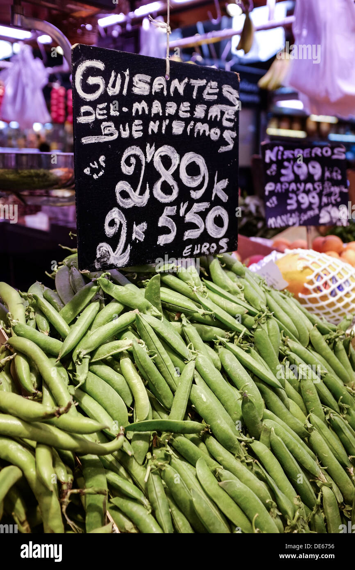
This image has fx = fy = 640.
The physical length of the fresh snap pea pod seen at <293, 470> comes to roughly 9 cm.
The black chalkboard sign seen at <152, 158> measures 23 cm across.
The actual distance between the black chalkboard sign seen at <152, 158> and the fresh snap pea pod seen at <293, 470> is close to 37 cm.
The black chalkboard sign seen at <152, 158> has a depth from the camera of 73 cm.
